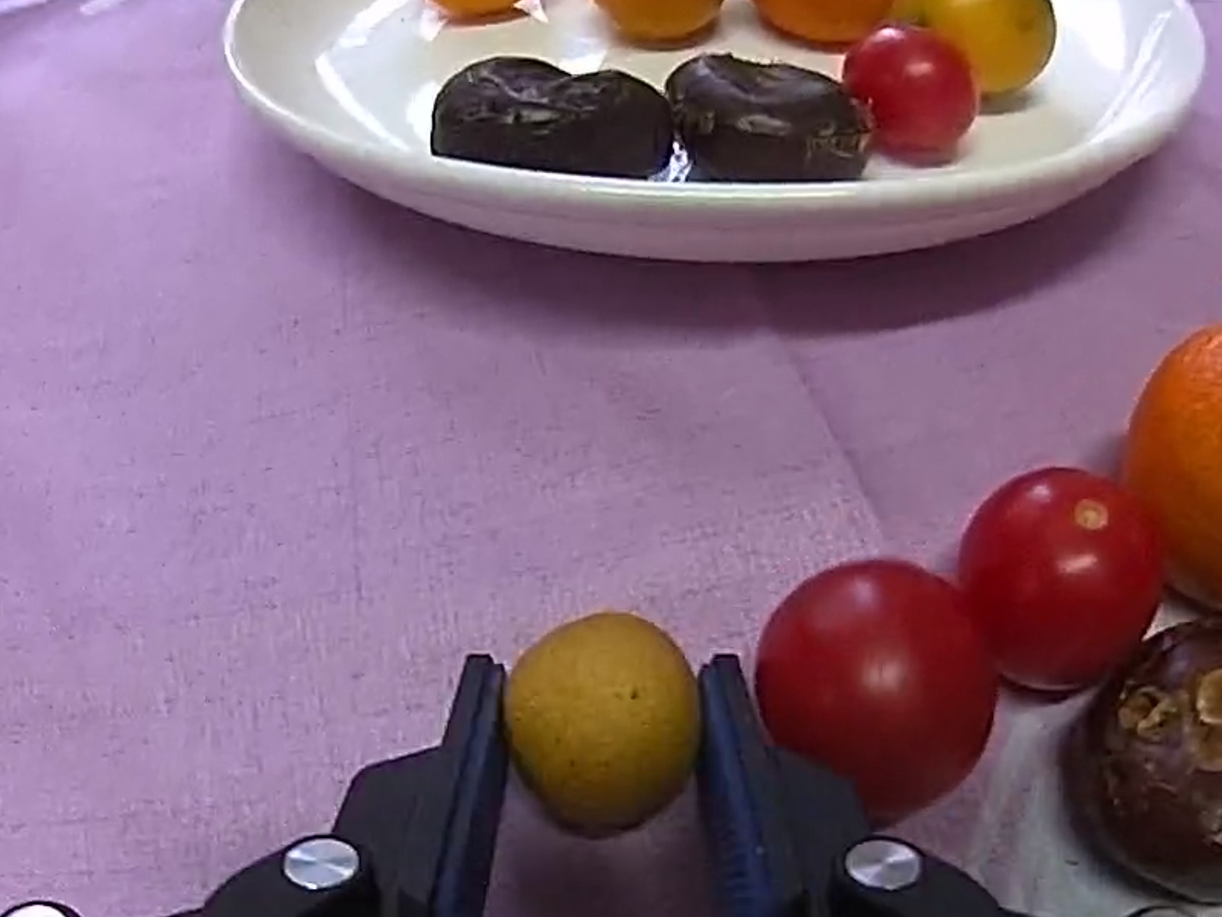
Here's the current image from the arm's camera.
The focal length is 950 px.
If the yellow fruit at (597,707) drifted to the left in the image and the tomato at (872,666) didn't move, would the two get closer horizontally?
no

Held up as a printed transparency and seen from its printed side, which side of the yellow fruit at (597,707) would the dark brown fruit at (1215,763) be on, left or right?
right

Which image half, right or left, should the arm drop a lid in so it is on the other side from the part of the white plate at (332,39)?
right

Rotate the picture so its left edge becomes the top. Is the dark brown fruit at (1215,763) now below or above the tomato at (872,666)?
below

